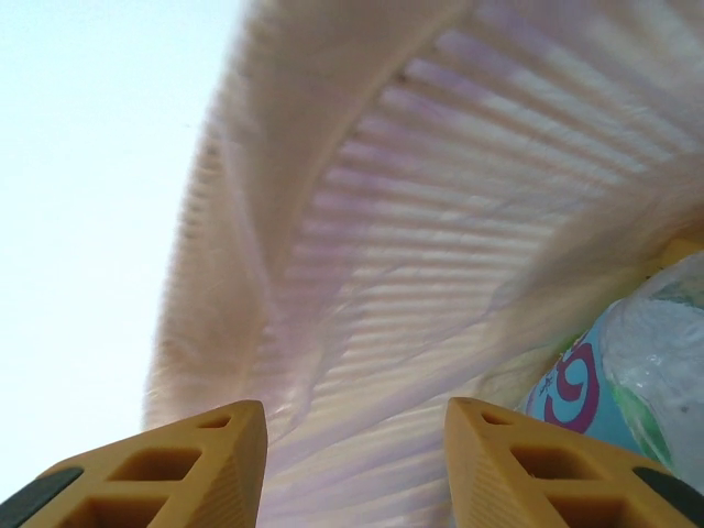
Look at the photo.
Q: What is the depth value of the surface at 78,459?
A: approx. 7 centimetres
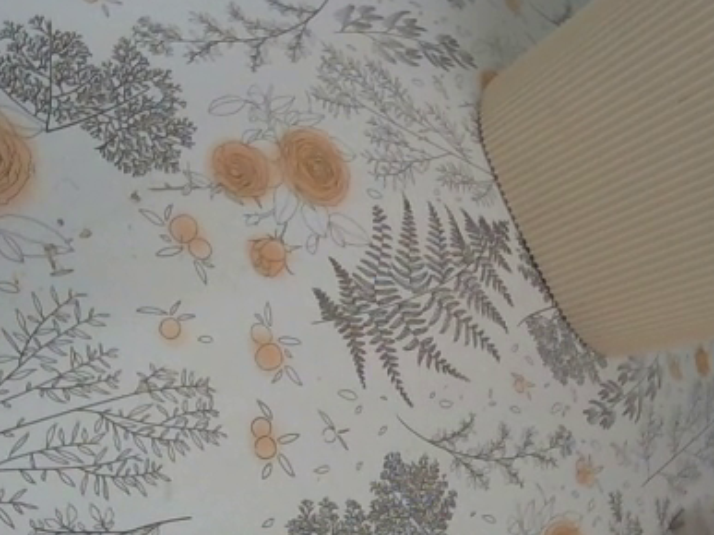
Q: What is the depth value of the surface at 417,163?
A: approx. 40 centimetres
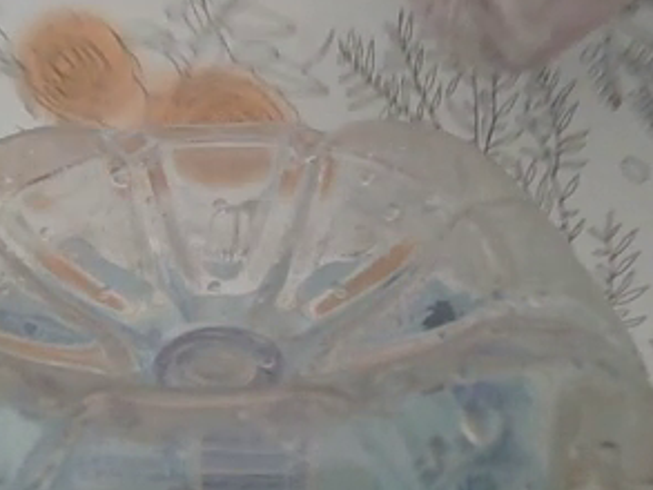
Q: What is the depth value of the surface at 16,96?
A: approx. 22 centimetres
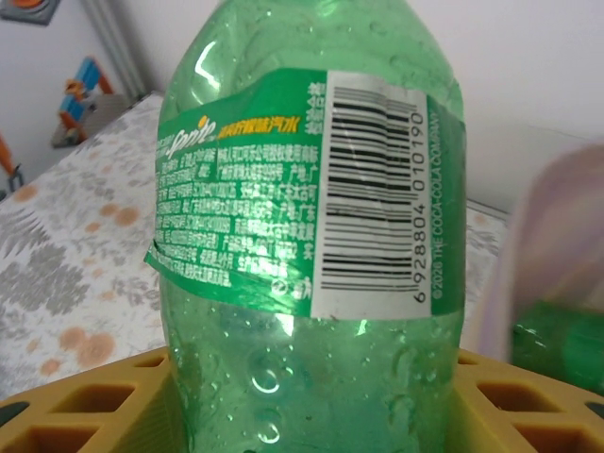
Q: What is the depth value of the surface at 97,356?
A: approx. 47 centimetres
